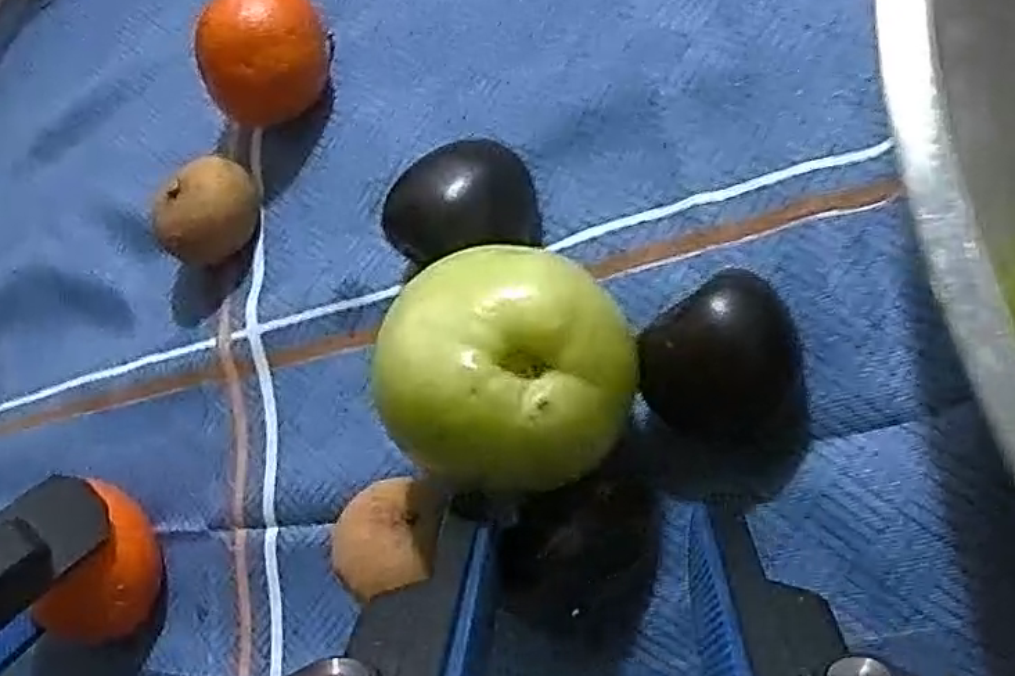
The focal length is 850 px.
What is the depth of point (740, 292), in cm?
12.1
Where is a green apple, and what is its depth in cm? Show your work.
Location: (501, 353)
Edges: (373, 368), (636, 368)
Apparent span = 636 - 373 = 263 px
Physical span: about 3.5 cm
Distance from the camera = focal length * physical span / apparent span = 850 * 3.5 / 263 = 11.3 cm
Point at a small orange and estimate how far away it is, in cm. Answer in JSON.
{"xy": [262, 35], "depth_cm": 16.9}
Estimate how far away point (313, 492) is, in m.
0.164
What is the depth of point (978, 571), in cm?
11.2
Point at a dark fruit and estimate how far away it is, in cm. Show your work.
Location: (470, 191)
Edges: (382, 213), (533, 187)
Apparent span = sqrt((533 - 382)^2 + (213 - 187)^2) = 153 px
Physical span: about 2.8 cm
Distance from the camera = focal length * physical span / apparent span = 850 * 2.8 / 153 = 15.6 cm
